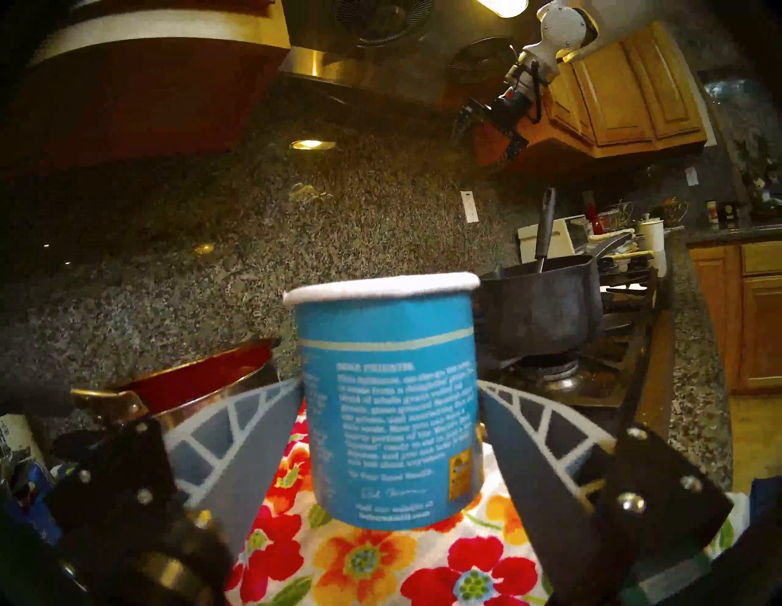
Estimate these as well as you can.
What's the cup's width?
A: 41 millimeters
B: 63 millimeters
-> B
Quick one: depth of the cup?
A: 58 millimeters
B: 90 millimeters
-> B
